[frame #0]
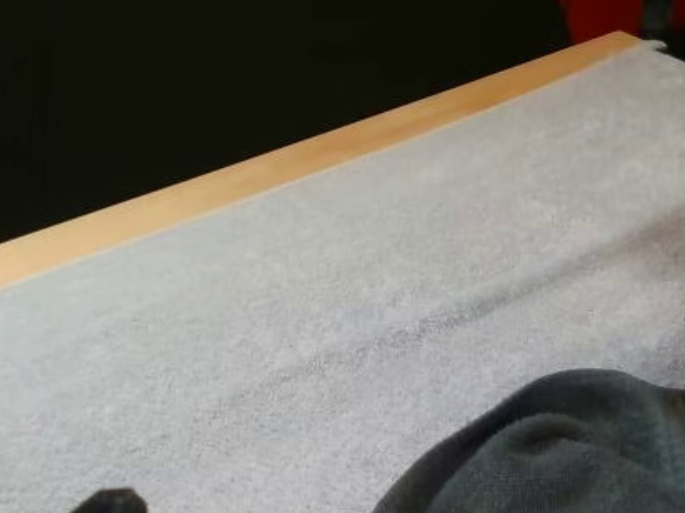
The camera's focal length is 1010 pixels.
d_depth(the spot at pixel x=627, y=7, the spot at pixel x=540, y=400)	1197 mm
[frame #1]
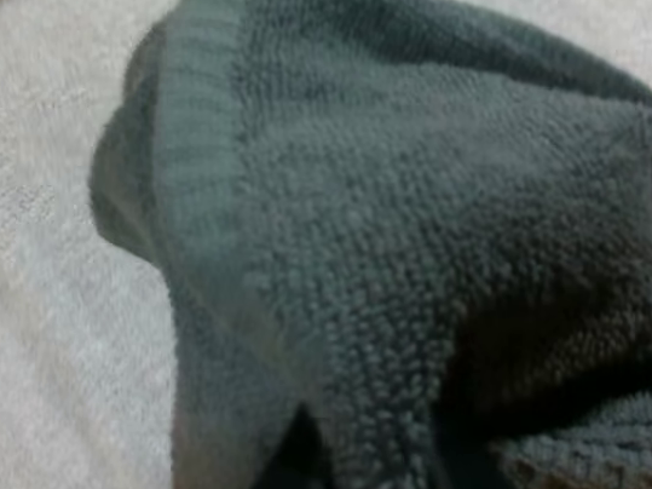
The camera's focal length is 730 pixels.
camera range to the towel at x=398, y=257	108 mm
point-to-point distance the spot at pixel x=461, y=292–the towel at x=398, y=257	11 mm
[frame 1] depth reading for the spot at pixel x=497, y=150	131 mm
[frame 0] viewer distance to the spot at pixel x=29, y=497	511 mm
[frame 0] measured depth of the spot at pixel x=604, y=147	730 mm
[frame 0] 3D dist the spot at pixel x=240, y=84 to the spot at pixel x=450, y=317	803 mm
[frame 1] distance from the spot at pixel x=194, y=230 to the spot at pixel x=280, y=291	25 mm
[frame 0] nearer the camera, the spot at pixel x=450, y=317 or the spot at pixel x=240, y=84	the spot at pixel x=450, y=317
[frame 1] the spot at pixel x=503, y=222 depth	117 mm
